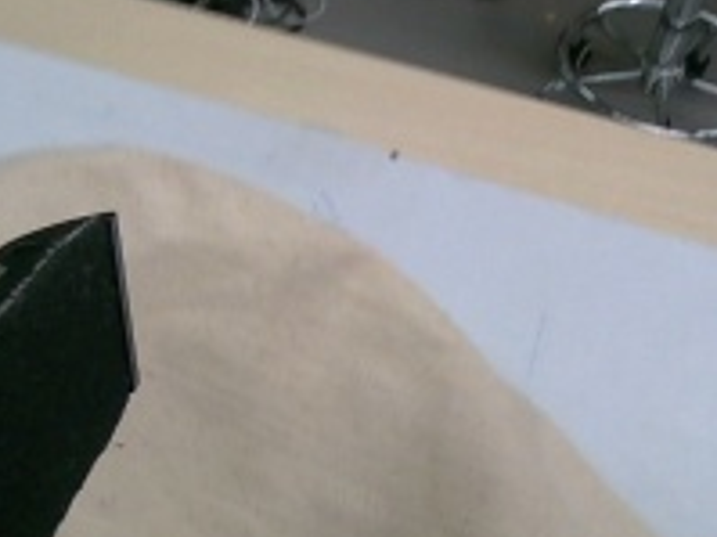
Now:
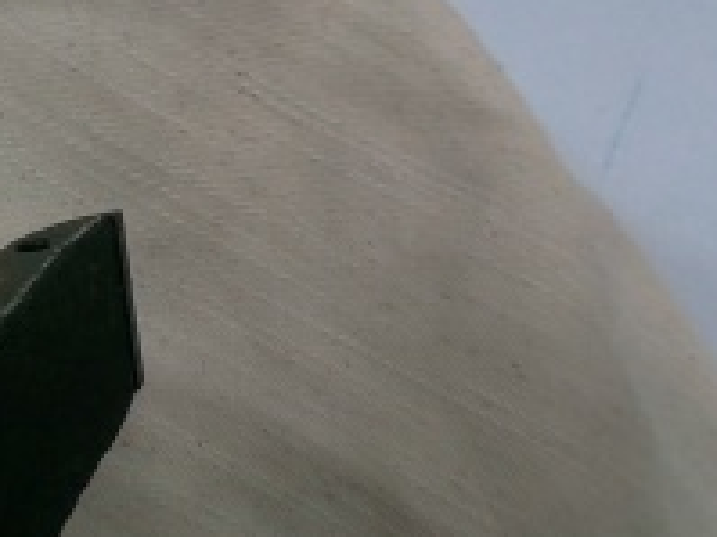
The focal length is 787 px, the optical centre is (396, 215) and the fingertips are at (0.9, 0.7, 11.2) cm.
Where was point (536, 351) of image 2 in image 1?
[493, 486]
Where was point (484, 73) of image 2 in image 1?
[438, 320]
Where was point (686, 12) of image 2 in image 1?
[571, 261]
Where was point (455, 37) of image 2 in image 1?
[418, 300]
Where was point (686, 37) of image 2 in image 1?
[573, 278]
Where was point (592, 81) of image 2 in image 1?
[512, 314]
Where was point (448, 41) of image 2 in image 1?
[414, 303]
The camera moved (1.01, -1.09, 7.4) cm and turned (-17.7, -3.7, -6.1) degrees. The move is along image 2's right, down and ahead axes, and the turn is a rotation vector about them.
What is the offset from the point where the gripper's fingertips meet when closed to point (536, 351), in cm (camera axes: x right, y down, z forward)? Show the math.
Same point in image 1: (493, 486)
Lens distortion: small
Without the rotation = (493, 486) rotated by (17.7, 3.7, 6.1) degrees = (523, 245)
Disparity in y = 245 - 351 = -106 px
Pixels from centre = 245 - 215 = 30 px
Depth = (focal length * move down - pixels from centre * move ahead) / disparity = (787 * (-1.09) - 30 * 7.4) / (-106) = (-857.83 - 222) / (-106) = -1079.83 / (-106) = 10.2 cm
Right of the camera = (x - centre x) * depth / focal length = (536 - 396) * 10.2 / 787 = 1.8 cm
Down from the camera = (y - centre y) * depth / focal length = (351 - 215) * 10.2 / 787 = 1.8 cm
Offset = (right, down, depth) - fingertips = (1.8, 1.8, 10.2) - (0.9, 0.7, 11.2) = (0.9, 1.1, -1.0) cm
Would closing now pinch that exact spot? yes
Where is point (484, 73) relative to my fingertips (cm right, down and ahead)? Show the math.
Same point in image 1: (438, 320)
Lens distortion: small
Without the rotation = (438, 320) rotated by (17.7, 3.7, 6.1) degrees = (491, 82)
Disparity in y = 82 - 73 = 9 px, too small to triangulate
Depth by eye ~ 11.9 cm
Right of the camera = (x - centre x) * depth / focal length = (484 - 396) * 11.9 / 787 = 1.3 cm
Down from the camera = (y - centre y) * depth / focal length = (73 - 215) * 11.9 / 787 = -2.1 cm
Offset = (right, down, depth) - fingertips = (1.3, -2.1, 11.9) - (0.9, 0.7, 11.2) = (0.4, -2.8, 0.7) cm
Would closing now pinch that exact spot? no
